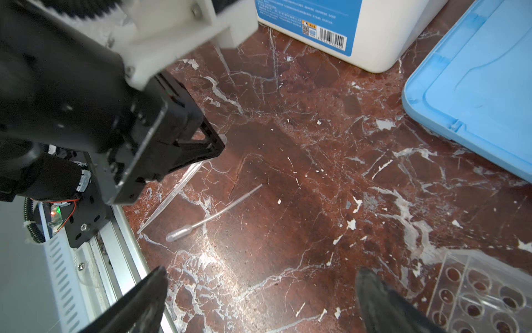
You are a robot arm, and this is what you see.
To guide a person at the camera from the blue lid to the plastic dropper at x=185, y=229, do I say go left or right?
left

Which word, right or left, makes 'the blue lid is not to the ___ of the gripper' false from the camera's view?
right

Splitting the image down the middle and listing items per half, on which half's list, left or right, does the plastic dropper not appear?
right

